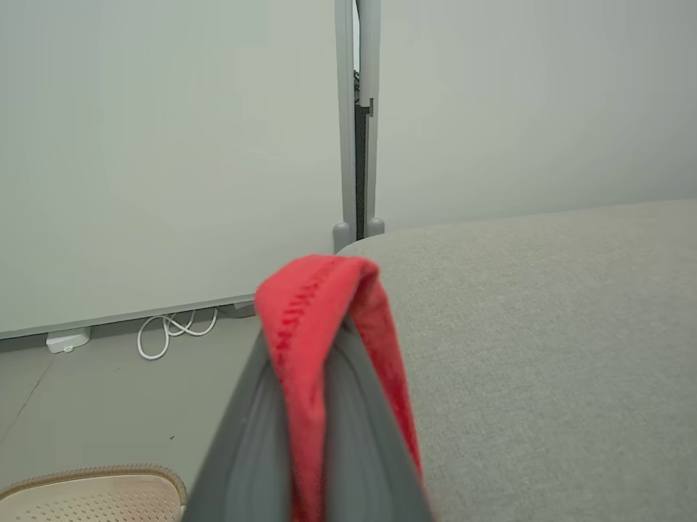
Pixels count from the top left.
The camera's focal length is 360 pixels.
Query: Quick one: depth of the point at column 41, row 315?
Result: 74.8 centimetres
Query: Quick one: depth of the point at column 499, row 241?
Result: 48.7 centimetres
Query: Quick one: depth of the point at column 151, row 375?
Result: 74.4 centimetres
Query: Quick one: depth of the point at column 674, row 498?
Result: 22.6 centimetres
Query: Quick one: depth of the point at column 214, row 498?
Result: 4.9 centimetres
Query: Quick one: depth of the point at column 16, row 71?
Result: 50.6 centimetres
